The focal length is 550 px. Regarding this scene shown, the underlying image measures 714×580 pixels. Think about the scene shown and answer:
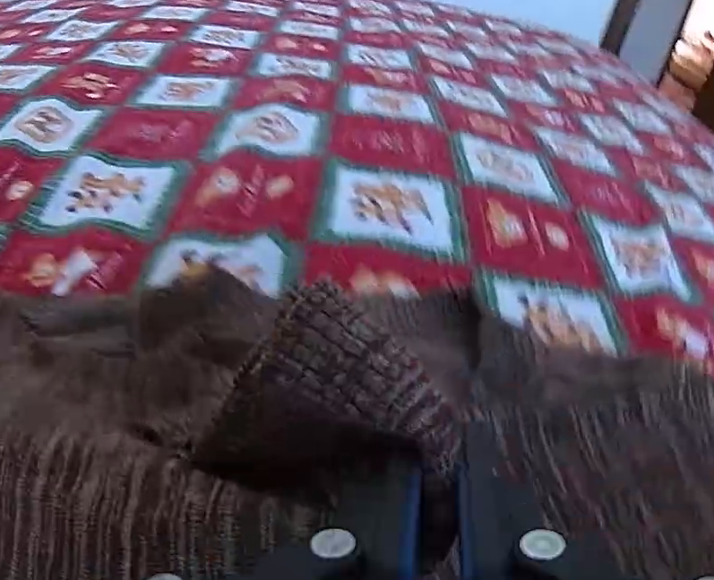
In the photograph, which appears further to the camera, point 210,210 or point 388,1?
point 388,1

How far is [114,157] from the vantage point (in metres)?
0.357

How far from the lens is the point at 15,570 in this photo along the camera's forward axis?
11.8 centimetres

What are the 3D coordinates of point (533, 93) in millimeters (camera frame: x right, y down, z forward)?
(222, -257, 652)

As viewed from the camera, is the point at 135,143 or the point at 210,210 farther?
the point at 135,143

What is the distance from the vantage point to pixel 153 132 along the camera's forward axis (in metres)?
0.396

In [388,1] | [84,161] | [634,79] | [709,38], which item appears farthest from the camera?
[709,38]

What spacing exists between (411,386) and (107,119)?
393 mm

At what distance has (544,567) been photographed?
0.066 meters

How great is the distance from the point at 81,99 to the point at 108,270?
0.248 m

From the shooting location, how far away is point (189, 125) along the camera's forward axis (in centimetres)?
41.1

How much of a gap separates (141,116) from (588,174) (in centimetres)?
39.6

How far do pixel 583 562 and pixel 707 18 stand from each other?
472.3 cm

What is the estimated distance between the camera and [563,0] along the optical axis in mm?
1905

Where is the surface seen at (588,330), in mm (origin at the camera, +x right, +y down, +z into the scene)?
(131, 23, 292)

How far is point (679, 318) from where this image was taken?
0.317 metres

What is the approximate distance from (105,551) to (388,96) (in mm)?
464

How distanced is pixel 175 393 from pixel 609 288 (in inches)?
10.65

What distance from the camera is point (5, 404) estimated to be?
174mm

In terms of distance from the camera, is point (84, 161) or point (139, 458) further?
point (84, 161)

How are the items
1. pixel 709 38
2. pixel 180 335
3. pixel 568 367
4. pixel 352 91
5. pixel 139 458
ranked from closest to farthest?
pixel 139 458, pixel 180 335, pixel 568 367, pixel 352 91, pixel 709 38

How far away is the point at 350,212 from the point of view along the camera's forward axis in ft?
1.090

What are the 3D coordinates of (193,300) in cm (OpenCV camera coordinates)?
(-7.1, 0.4, 23.0)
